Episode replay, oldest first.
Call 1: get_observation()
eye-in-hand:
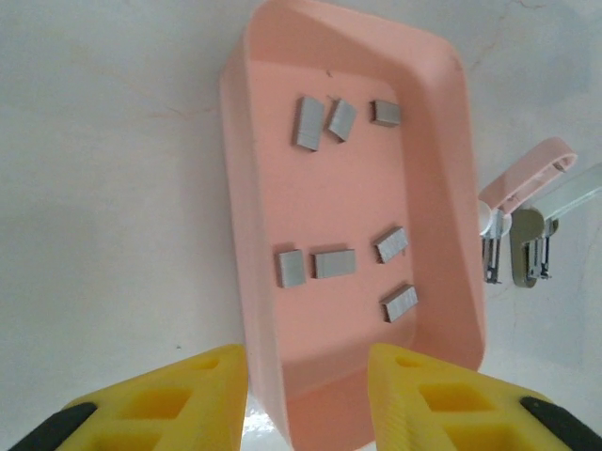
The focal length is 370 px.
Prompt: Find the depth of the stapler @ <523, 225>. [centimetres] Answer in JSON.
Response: {"answer_cm": 29.3}

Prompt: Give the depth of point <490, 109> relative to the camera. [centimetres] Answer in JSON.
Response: {"answer_cm": 28.9}

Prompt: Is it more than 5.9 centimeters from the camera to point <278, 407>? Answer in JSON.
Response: {"answer": true}

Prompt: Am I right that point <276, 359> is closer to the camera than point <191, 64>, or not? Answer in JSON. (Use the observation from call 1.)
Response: {"answer": true}

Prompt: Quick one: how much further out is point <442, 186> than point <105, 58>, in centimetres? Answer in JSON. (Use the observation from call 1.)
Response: {"answer_cm": 7.0}

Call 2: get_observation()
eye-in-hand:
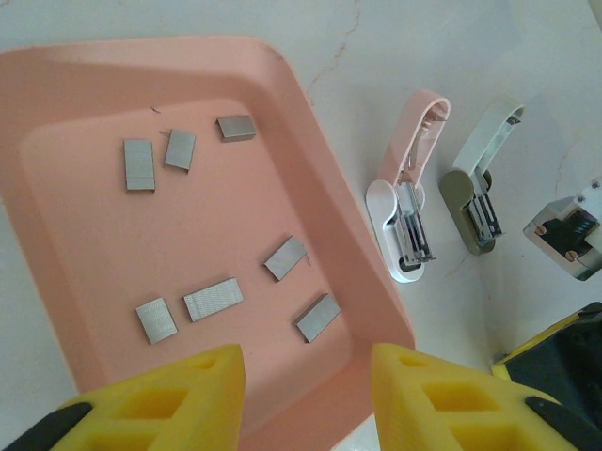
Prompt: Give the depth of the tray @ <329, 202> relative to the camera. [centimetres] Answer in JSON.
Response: {"answer_cm": 19.0}

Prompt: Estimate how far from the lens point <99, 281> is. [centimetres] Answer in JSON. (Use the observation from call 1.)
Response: {"answer_cm": 13.8}

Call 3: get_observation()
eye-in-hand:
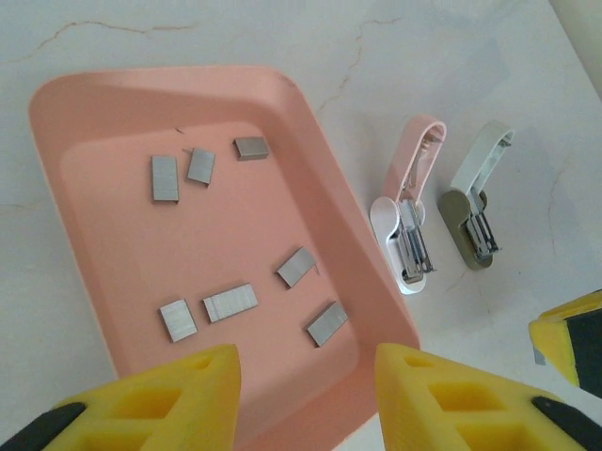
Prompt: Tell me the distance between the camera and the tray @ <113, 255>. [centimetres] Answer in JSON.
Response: {"answer_cm": 17.2}

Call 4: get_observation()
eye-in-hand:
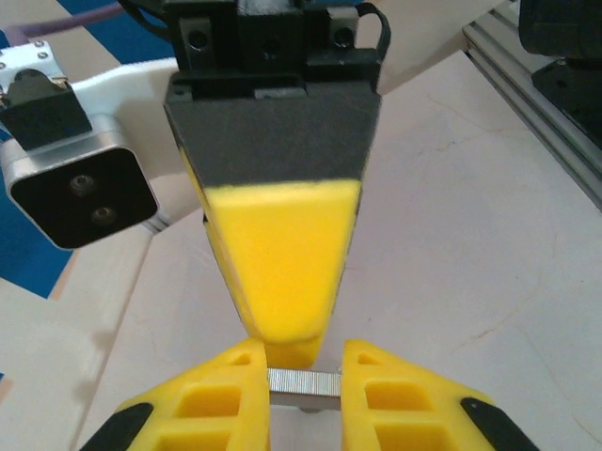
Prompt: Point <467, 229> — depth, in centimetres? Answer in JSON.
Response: {"answer_cm": 36.1}

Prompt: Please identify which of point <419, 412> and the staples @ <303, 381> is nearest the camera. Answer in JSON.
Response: {"answer": "point <419, 412>"}

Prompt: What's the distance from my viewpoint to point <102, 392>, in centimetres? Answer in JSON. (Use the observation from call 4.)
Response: {"answer_cm": 58.0}

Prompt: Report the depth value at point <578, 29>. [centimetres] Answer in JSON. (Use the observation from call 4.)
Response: {"answer_cm": 27.1}

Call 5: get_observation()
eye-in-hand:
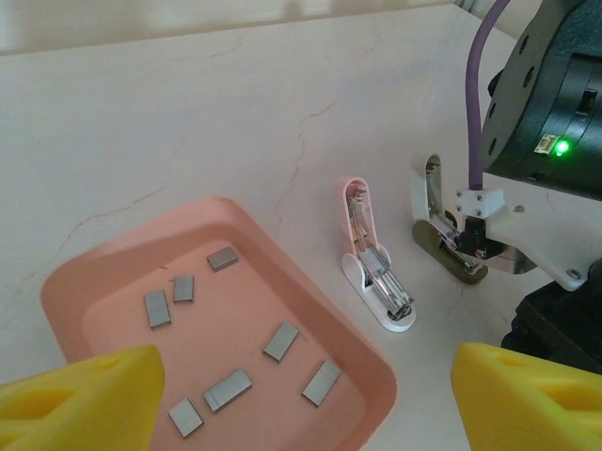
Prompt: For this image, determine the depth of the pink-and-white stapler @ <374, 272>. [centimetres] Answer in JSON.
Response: {"answer_cm": 26.4}

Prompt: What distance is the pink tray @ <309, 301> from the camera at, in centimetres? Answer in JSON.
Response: {"answer_cm": 23.4}

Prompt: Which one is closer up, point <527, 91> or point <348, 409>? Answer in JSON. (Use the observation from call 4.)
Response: {"answer": "point <348, 409>"}

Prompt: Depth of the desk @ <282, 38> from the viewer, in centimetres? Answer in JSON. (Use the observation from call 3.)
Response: {"answer_cm": 28.0}

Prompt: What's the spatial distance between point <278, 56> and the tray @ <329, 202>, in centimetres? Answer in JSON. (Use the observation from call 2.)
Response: {"answer_cm": 7.7}

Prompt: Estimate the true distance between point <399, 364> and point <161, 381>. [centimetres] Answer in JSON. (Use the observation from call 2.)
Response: {"answer_cm": 4.8}

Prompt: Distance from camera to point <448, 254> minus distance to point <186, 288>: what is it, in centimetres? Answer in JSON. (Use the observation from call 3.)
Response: {"answer_cm": 9.9}

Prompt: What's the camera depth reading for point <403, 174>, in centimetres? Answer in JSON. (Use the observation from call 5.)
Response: {"answer_cm": 36.7}

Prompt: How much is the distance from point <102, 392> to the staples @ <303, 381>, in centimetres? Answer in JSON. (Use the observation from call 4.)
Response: {"answer_cm": 63.1}

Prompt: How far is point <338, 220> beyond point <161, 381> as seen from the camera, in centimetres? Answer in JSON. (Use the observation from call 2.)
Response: {"answer_cm": 11.7}

